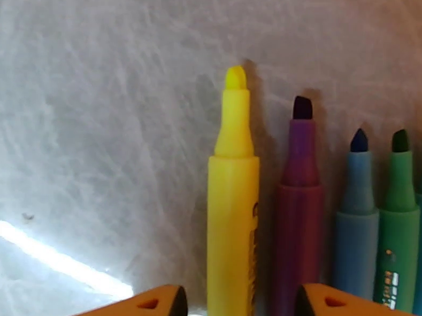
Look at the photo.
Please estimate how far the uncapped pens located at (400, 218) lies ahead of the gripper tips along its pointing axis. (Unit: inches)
Approximately 0.7 inches.
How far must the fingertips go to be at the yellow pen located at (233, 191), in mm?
The yellow pen located at (233, 191) is 28 millimeters away.
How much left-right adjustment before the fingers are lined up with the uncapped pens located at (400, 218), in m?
Approximately 0.051 meters to the right.
